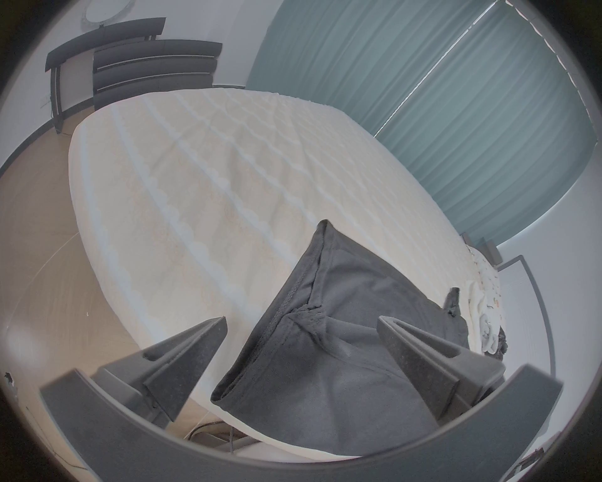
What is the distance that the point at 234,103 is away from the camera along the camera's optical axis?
1.121ft

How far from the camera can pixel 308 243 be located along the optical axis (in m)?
0.219

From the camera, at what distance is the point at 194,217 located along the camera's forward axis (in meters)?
0.160

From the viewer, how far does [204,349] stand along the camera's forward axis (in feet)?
0.220

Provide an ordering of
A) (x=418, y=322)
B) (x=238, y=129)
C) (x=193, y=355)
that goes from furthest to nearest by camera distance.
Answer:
(x=238, y=129) → (x=418, y=322) → (x=193, y=355)

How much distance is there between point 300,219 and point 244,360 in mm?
185

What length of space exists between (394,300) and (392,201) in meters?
0.349

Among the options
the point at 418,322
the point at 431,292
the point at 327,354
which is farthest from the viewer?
the point at 431,292

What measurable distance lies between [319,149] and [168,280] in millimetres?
428

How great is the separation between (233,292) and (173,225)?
96mm

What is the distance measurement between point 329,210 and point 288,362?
0.231 metres

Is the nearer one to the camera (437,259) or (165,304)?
(165,304)

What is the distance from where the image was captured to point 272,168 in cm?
26.3

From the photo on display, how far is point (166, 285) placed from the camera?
0.390 ft

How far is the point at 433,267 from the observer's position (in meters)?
0.400

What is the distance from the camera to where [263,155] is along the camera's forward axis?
270mm

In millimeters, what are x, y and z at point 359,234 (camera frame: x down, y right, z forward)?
(-12, 106, 285)

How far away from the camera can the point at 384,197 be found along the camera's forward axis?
0.441 meters

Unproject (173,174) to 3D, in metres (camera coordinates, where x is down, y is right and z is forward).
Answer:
(-0.088, -0.165, 0.169)

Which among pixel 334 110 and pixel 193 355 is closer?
pixel 193 355

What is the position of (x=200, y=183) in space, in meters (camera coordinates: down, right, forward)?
(-0.075, -0.129, 0.184)

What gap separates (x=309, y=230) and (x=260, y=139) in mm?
226
